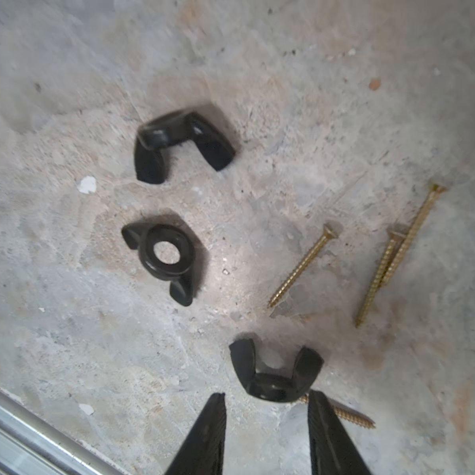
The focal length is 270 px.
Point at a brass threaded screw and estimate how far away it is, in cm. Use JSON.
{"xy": [328, 234], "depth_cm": 9.9}
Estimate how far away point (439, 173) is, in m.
0.092
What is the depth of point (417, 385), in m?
0.110
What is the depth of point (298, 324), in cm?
11.3
